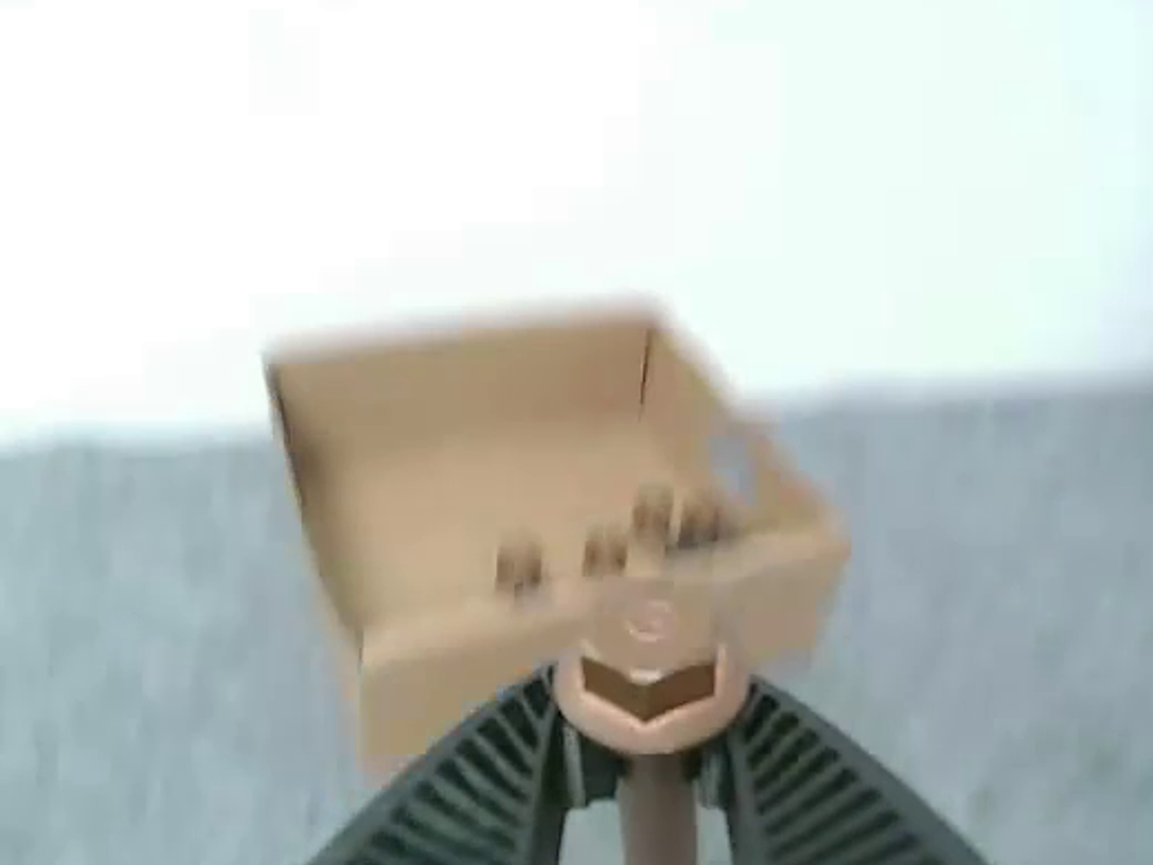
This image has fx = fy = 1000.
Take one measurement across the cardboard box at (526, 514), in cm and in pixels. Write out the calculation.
True span ≈ 20.6 cm
Opposite edges: (316, 569), (774, 451)
Span in the image = √((774 - 316)² + (569 - 451)²) = 473 px
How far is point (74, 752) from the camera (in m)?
0.350
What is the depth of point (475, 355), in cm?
48.5
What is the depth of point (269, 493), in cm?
46.8
